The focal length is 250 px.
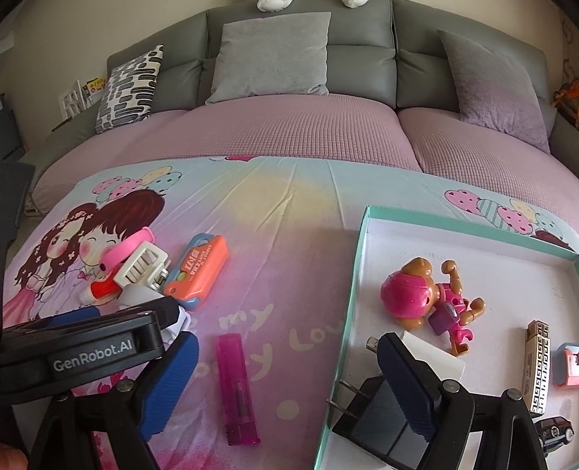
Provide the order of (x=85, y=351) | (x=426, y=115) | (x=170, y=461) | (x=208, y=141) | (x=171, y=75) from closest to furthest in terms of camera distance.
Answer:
1. (x=85, y=351)
2. (x=170, y=461)
3. (x=208, y=141)
4. (x=426, y=115)
5. (x=171, y=75)

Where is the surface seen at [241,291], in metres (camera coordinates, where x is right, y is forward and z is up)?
(-0.039, 0.197, -0.046)

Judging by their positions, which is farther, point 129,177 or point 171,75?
point 171,75

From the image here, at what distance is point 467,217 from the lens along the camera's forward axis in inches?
9.28

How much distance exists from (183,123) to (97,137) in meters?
0.653

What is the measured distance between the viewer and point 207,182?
32.3cm

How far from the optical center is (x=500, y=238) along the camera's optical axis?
181 millimetres

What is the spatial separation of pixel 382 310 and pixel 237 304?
0.367ft

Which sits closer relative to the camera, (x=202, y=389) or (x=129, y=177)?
(x=202, y=389)

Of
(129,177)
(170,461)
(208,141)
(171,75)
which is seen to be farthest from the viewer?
(171,75)

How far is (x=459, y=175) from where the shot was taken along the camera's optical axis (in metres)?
0.360

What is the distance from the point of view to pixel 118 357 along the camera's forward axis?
7.0 cm

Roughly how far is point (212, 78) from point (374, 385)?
1.111 m

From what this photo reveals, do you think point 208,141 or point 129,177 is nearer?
point 129,177

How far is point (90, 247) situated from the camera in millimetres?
257

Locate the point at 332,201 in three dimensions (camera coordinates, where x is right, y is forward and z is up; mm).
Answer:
(47, 269, 37)

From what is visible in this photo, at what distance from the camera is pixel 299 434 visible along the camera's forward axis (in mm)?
114

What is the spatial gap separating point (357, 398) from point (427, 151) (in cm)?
48.7

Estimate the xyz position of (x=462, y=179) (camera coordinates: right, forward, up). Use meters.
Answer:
(0.302, 0.356, 0.107)

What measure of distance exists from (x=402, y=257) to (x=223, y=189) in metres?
0.223

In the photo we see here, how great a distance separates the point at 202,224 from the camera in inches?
10.26

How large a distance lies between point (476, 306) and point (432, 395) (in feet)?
0.369

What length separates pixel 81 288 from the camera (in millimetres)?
213
